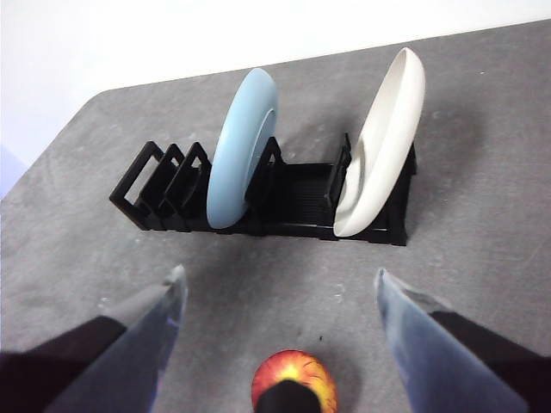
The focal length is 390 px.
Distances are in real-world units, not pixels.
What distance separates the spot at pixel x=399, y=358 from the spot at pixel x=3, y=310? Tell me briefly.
692 millimeters or so.
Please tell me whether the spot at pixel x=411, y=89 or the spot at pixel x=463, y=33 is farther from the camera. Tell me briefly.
The spot at pixel x=463, y=33 is further.
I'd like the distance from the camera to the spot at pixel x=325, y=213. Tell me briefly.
I'd say 470 millimeters.
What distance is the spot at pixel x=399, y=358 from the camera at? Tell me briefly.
Maybe 115 millimeters.
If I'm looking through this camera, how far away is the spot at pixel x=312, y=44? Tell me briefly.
About 738 millimeters from the camera.
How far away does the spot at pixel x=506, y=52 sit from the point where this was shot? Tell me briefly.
Around 568 millimeters.
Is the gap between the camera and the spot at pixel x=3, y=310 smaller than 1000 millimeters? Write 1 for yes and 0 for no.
1
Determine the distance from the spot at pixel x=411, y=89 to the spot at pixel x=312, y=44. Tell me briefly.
About 469 millimeters.
